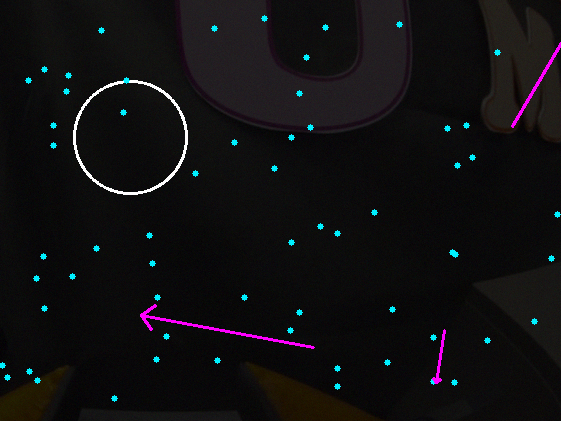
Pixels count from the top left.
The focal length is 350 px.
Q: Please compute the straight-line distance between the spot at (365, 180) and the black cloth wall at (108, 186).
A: 24.9 centimeters
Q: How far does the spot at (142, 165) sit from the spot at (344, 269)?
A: 24.4 centimeters
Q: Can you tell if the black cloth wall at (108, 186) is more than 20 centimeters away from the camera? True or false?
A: true
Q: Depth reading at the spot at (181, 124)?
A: 29.4 centimeters
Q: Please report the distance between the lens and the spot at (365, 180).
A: 35.3 centimeters
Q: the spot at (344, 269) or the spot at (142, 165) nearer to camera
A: the spot at (142, 165)
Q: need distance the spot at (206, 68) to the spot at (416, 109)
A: 21.1 centimeters
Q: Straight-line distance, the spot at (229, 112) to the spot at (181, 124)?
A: 4.4 centimeters
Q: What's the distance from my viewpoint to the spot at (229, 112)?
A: 29.9 centimeters
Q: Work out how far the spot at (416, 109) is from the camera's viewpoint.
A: 33.3 centimeters
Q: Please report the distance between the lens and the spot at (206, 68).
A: 27.8 centimeters
